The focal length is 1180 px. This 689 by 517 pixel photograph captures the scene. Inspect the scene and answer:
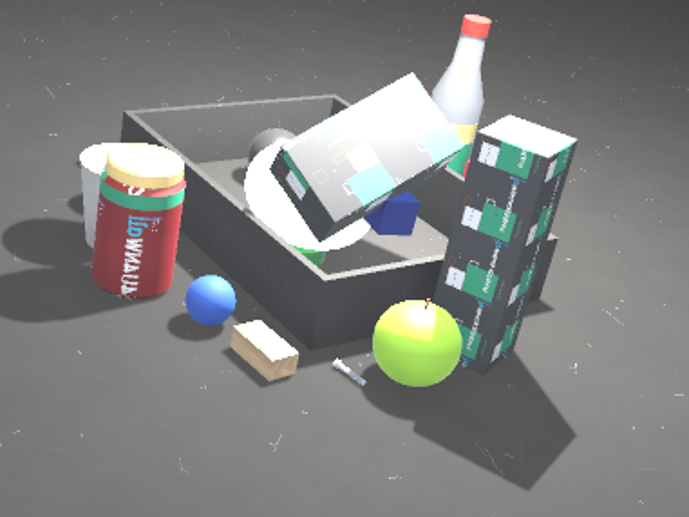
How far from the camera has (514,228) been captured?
1.045 metres

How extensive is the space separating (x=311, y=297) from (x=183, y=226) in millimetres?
234

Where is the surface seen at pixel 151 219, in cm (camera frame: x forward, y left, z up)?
(106.7, 17.7, 3.6)

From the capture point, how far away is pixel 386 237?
1.326 m

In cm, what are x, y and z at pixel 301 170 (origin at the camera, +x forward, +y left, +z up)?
(113.6, 4.2, 8.5)

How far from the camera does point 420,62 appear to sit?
6.362 ft

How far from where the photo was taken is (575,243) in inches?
55.78

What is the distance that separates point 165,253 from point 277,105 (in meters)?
0.399

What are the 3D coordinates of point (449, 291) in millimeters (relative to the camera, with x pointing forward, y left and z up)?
(1100, -97, -31)

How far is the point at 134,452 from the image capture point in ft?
2.974

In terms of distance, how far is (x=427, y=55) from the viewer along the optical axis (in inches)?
78.02

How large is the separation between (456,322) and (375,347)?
0.313 ft

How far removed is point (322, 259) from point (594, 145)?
646 millimetres

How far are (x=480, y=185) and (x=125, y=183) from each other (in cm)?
31.6

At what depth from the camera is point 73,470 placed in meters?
0.873

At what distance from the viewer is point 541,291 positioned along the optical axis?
1263 millimetres

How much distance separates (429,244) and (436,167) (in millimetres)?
148

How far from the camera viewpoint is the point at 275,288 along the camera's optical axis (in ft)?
3.677
